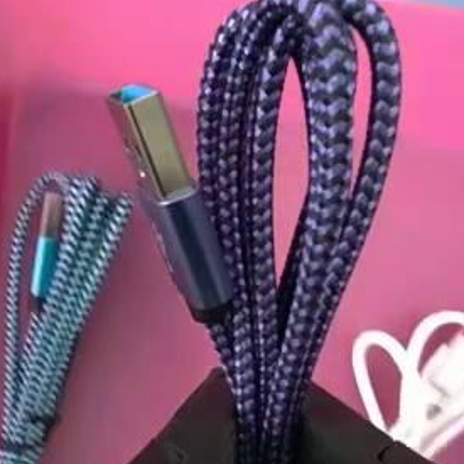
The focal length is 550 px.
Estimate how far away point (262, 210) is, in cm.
8.3
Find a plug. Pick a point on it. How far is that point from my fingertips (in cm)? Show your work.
Where the fingertips would meet: at (259, 393), depth ≈ 11.0 cm
Plug: at (162, 174), depth ≈ 7.9 cm
Forward = object depth − fingertip depth = 7.9 − 11.0 = -3.1 cm
Right of the fingertips ≈ -1.7 cm
Down from the fingertips ≈ -3.7 cm
Straight-line distance = √(forward² + right² + down²) = √((-3.1)² + (-1.7)² + (-3.7)²) = 5.1 cm
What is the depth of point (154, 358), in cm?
17.5
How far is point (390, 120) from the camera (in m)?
0.075
